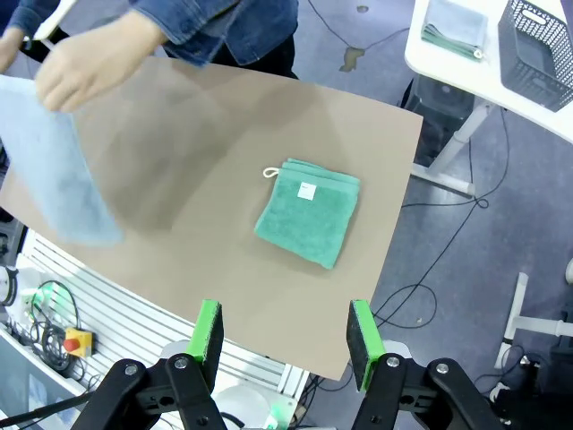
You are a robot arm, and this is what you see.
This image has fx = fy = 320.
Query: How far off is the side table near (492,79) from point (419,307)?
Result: Roughly 109.3 cm.
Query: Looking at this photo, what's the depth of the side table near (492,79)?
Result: Roughly 68.6 cm.
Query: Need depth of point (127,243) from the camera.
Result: Roughly 69.5 cm.
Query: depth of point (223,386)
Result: Roughly 72.7 cm.
